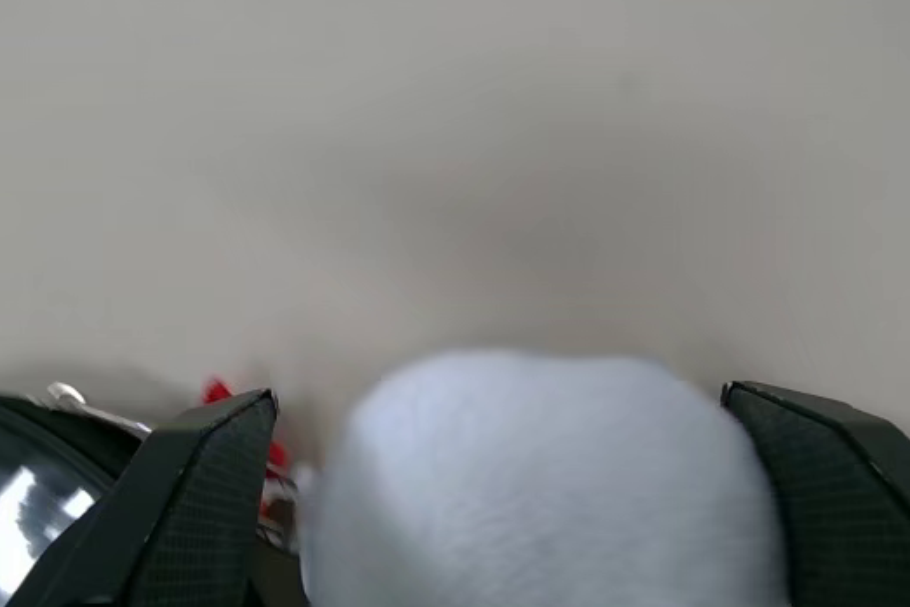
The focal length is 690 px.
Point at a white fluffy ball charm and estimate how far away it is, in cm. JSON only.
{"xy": [543, 545], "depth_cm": 7.8}
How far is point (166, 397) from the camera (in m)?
0.125
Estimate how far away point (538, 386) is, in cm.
8.7
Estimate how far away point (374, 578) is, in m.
0.083
